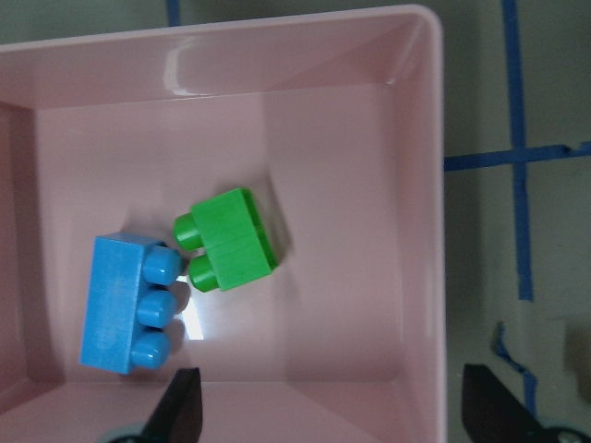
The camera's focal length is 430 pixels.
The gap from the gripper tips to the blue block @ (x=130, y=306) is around 19.3 cm.
